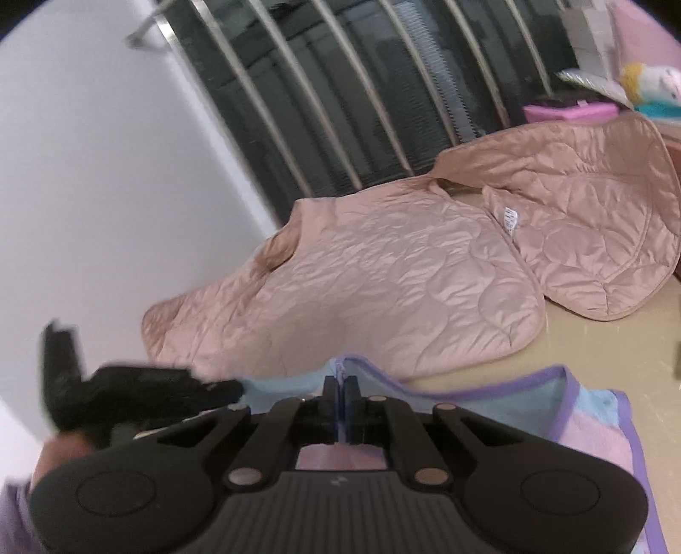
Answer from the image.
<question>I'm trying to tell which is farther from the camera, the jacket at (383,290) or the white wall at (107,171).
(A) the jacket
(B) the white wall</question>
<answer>B</answer>
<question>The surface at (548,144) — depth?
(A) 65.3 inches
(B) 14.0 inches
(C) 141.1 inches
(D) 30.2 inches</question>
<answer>B</answer>
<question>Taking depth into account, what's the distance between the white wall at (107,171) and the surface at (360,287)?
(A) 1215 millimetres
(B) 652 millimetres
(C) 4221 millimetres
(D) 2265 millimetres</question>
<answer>B</answer>
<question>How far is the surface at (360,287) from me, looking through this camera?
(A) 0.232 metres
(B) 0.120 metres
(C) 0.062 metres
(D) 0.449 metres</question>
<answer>D</answer>
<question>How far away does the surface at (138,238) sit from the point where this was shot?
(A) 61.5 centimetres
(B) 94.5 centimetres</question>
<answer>A</answer>
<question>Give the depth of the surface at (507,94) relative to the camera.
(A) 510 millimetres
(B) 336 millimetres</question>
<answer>A</answer>
